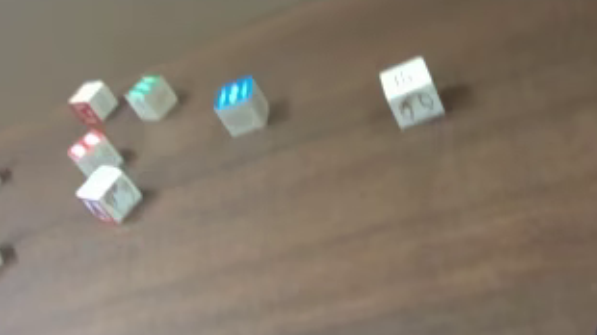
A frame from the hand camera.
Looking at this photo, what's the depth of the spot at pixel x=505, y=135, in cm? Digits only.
36.0
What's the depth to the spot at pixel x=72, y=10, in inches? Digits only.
25.1
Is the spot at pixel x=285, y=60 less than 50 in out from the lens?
Yes
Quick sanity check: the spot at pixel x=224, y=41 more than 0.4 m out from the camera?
Yes
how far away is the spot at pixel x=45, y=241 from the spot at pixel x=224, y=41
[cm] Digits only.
26.3
